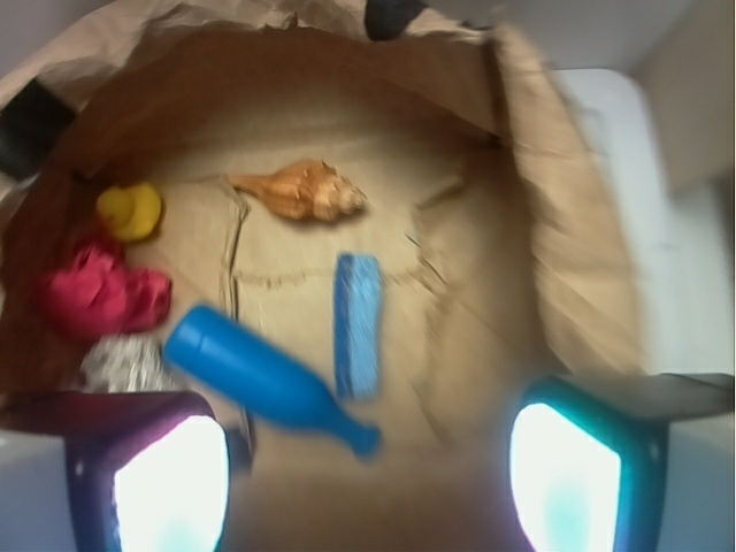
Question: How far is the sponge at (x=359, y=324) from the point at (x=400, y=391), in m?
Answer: 0.041 m

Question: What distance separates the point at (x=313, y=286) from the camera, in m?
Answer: 0.199 m

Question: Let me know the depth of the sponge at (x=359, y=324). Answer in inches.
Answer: 7.1 in

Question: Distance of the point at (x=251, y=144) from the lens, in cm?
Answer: 20.3 cm

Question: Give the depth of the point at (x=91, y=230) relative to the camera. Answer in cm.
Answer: 19.6 cm

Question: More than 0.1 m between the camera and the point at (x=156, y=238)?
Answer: yes

